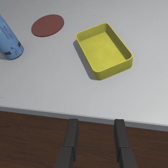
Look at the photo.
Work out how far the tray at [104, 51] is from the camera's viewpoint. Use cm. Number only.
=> 36.9
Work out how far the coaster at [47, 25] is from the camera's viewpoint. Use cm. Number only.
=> 46.7
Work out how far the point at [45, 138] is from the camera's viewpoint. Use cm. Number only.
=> 104.0
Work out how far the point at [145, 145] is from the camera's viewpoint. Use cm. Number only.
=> 89.3
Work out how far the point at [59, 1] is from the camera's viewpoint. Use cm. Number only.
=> 54.3
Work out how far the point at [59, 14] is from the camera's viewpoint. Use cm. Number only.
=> 49.5
